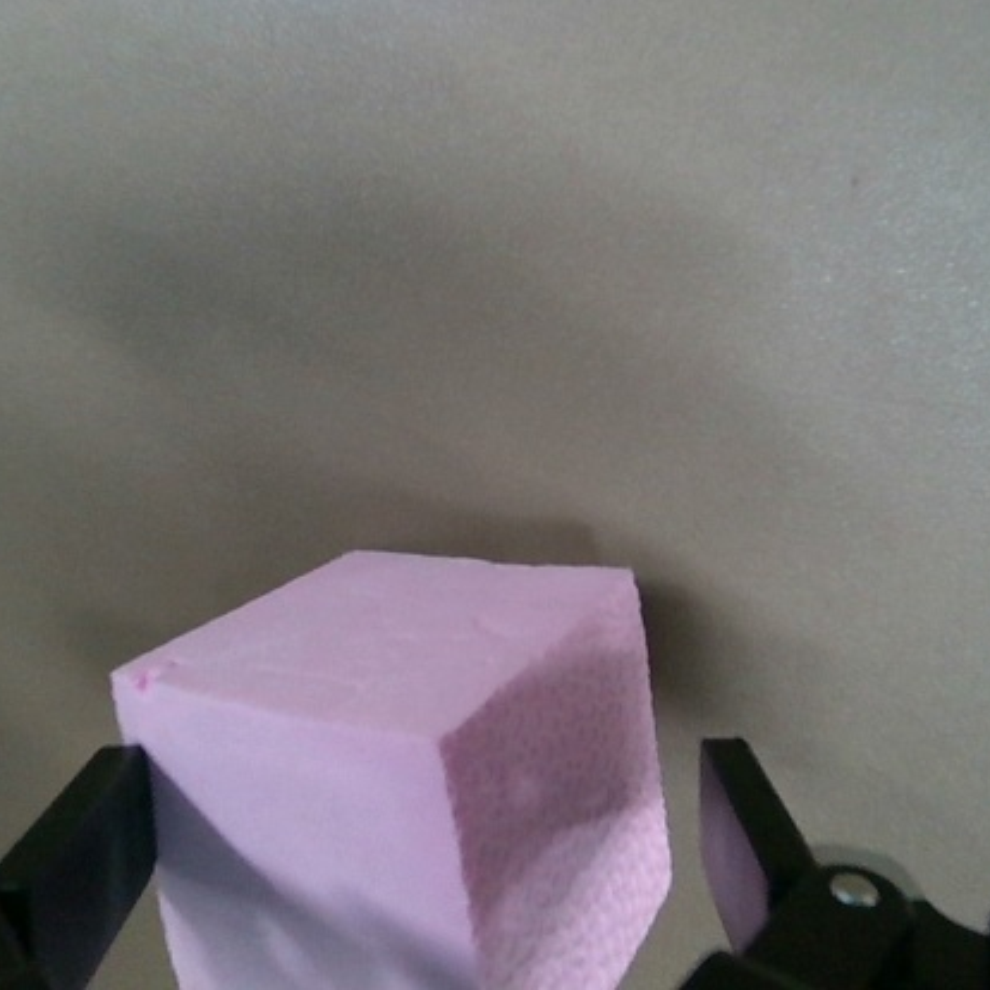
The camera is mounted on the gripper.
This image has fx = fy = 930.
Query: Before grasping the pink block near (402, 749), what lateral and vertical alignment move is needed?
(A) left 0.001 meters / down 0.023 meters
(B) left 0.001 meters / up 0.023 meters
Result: B
